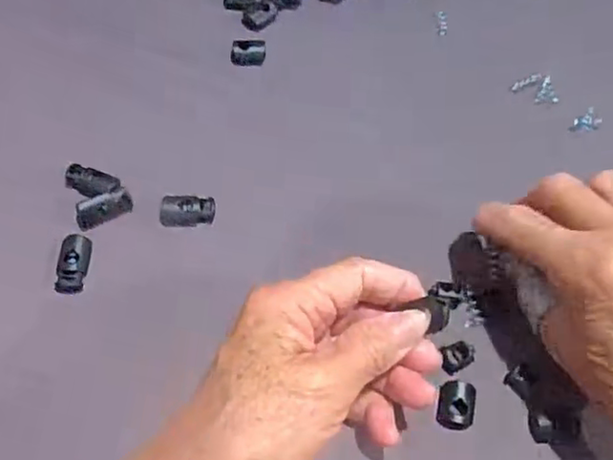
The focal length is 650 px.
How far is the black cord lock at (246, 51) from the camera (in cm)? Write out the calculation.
Edge pixels: (230, 52), (266, 52)
True size ≈ 2.2 cm
Apparent size = 266 − 230 = 36 px
Distance = focal length × true size / apparent size = 650 × 2.2 / 36 = 39.7 cm
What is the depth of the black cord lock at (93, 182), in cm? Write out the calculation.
Edge pixels: (67, 167), (120, 187)
True size ≈ 3.0 cm
Apparent size = √((120 − 67)² + (187 − 167)²) = 57 px
Distance = focal length × true size / apparent size = 650 × 3.0 / 57 = 34.2 cm
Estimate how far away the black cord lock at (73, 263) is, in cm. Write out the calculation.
Edge pixels: (80, 233), (66, 294)
True size ≈ 3.1 cm
Apparent size = √((80 − 66)² + (294 − 233)²) = 63 px
Distance = focal length × true size / apparent size = 650 × 3.1 / 63 = 32.0 cm
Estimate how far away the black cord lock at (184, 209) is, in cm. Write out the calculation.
Edge pixels: (159, 212), (215, 212)
True size ≈ 3.0 cm
Apparent size = 215 − 159 = 56 px
Distance = focal length × true size / apparent size = 650 × 3.0 / 56 = 34.8 cm
